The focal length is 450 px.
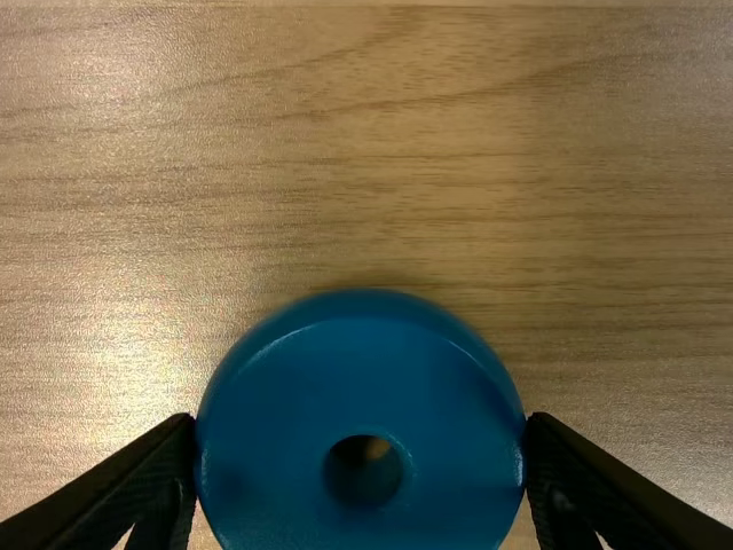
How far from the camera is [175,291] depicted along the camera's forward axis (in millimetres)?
98

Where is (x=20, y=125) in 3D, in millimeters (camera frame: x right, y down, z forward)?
(-71, -32, 92)

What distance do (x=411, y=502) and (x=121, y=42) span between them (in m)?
0.107

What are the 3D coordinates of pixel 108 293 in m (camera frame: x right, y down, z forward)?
(-0.055, 0.004, 0.097)

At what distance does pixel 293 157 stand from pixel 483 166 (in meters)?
0.041

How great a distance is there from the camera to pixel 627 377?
0.102 m

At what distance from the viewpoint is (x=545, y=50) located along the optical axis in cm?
9.2

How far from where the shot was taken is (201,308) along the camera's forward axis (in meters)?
0.098

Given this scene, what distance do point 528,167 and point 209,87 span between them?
0.070 meters

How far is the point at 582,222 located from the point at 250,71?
0.256 ft

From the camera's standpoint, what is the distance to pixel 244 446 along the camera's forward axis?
80 mm

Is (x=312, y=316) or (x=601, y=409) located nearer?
(x=312, y=316)

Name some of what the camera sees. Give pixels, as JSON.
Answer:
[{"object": "dark blue ring", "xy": [286, 441]}]

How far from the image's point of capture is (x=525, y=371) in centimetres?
10.1

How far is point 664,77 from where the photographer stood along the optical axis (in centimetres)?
9.3

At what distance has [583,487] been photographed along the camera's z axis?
2.41 inches
